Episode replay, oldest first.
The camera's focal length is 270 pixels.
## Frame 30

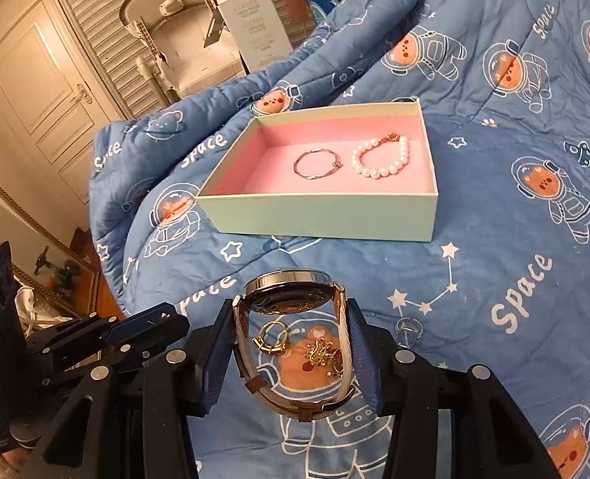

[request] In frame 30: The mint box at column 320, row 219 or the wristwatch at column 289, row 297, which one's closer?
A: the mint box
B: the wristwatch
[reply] B
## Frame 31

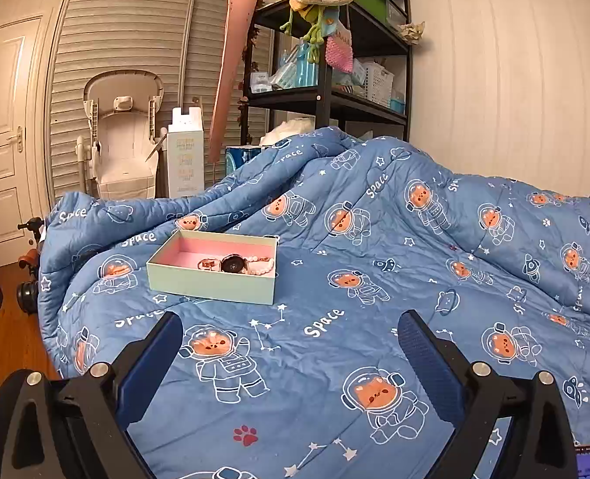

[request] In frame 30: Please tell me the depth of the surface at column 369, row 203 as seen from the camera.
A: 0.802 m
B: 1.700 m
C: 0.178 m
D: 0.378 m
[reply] C
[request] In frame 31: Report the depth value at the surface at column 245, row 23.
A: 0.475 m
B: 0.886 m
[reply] B
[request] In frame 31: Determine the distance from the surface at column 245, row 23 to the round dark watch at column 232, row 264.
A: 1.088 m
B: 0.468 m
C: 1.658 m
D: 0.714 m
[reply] A
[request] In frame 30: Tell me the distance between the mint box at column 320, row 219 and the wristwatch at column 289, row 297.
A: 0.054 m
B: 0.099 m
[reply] B
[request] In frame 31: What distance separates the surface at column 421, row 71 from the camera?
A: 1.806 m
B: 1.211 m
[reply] B
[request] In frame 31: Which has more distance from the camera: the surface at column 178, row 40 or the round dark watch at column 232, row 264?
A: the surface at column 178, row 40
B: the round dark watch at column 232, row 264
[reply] A
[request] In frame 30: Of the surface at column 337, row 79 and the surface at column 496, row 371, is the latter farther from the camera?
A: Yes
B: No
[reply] B
